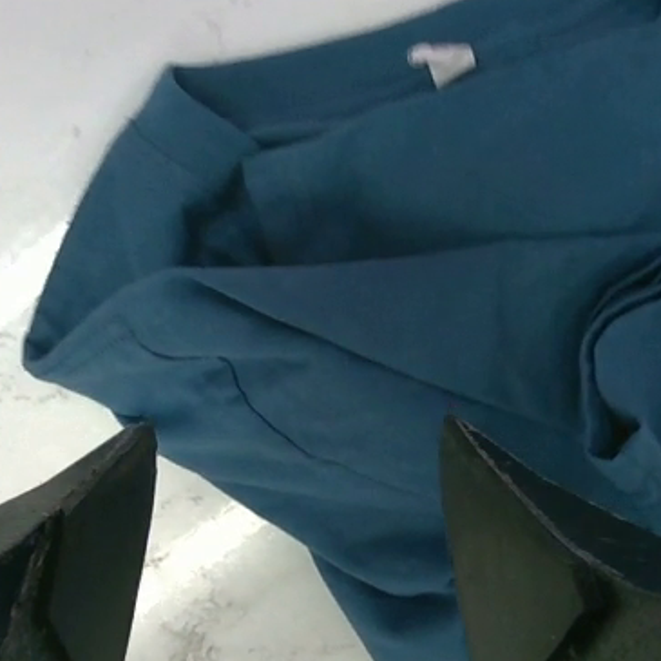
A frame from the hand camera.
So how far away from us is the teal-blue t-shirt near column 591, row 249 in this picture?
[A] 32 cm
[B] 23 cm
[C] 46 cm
[B]
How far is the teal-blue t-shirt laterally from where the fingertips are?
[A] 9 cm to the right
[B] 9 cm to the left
[A]
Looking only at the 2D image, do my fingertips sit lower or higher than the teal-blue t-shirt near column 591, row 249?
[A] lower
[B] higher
[A]
